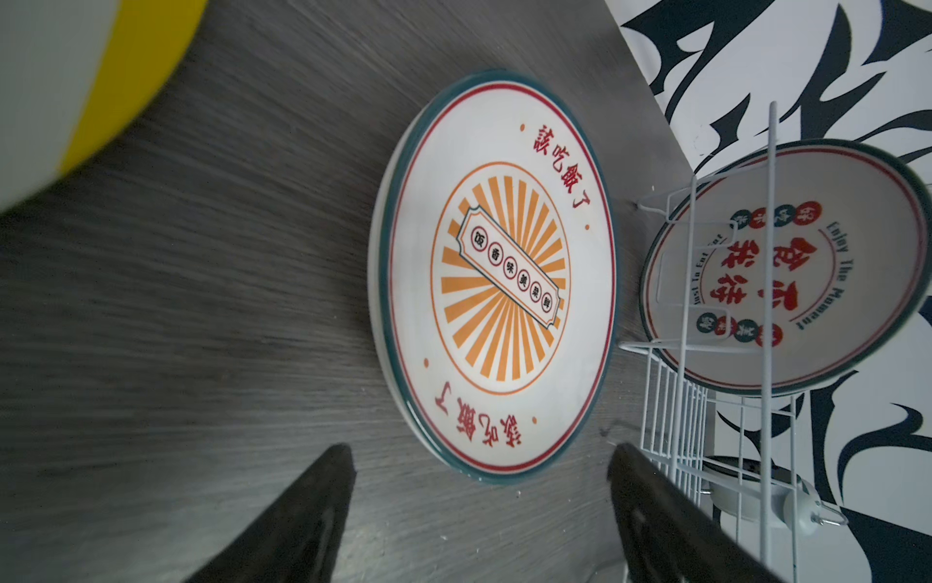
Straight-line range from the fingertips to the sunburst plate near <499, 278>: 4.0 inches.
